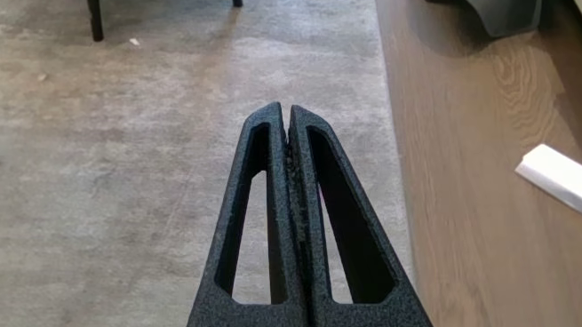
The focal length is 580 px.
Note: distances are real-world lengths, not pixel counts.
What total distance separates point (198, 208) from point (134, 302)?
22.8cm

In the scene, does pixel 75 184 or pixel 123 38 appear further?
pixel 123 38

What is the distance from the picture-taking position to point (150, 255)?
3.502 feet

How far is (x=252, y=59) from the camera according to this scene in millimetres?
1439

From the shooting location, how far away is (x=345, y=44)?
58.76 inches

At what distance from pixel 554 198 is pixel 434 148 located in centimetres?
25.1

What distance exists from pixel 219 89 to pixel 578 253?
0.818m

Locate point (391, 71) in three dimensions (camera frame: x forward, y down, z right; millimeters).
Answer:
(1436, -224, 240)

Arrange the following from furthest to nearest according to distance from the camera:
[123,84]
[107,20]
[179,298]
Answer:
[107,20] → [123,84] → [179,298]

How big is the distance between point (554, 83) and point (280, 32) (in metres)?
0.677

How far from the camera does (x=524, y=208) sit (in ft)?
3.915

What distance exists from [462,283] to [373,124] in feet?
1.332

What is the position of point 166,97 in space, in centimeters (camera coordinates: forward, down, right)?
(133.9, -15.5, -29.4)

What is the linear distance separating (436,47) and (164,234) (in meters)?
0.851

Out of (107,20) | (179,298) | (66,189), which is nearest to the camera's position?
(179,298)

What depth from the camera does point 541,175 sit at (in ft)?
3.993

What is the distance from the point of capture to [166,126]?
1.276 metres

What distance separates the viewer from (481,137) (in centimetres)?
131.0

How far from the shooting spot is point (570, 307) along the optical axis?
3.467 ft

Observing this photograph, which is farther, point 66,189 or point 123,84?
point 123,84

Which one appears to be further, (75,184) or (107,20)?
(107,20)

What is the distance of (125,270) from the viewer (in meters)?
1.045

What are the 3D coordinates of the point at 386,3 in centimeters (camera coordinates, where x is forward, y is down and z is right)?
(162.3, -44.3, 25.8)
